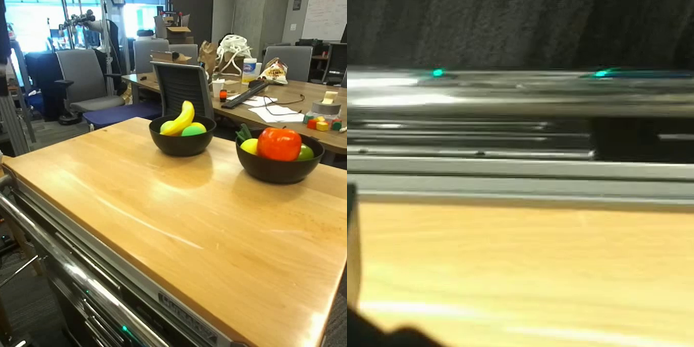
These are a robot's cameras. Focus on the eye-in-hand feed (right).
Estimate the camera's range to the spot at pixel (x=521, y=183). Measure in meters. 0.391 m
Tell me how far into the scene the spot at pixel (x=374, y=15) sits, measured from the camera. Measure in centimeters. 123.4 cm
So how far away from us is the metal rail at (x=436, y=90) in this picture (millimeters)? 376 mm
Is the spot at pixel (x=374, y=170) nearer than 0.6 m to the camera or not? yep
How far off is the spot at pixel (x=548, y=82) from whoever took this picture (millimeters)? 381 mm
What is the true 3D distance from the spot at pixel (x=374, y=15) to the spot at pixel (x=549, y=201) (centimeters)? 94.4 cm
